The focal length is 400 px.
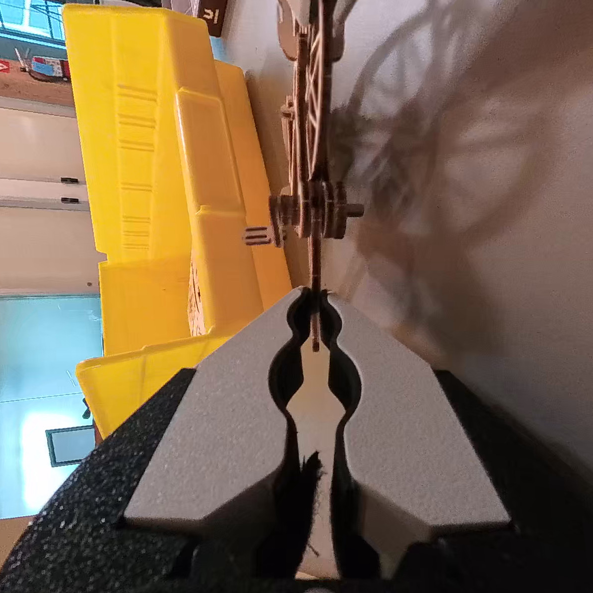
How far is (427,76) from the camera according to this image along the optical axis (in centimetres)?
12.3

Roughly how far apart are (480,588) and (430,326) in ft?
0.262

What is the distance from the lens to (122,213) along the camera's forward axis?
0.394 m

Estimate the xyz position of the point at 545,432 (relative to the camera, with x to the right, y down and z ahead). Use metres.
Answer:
(0.057, 0.032, 0.087)

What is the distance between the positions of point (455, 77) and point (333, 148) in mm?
69

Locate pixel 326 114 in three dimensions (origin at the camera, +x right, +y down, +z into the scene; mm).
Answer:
(9, -49, 116)

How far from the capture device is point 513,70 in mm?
97

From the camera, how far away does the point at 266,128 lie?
0.826 feet

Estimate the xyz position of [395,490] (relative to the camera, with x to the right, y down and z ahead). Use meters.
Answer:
(0.017, 0.033, 0.065)

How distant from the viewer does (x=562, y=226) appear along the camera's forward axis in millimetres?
85

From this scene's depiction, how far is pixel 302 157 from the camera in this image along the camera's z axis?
12.8 cm

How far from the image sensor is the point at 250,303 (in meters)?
0.185

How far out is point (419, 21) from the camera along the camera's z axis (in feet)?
0.416

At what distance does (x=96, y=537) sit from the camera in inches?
2.35

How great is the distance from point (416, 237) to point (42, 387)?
408.7 centimetres

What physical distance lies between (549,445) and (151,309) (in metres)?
0.429
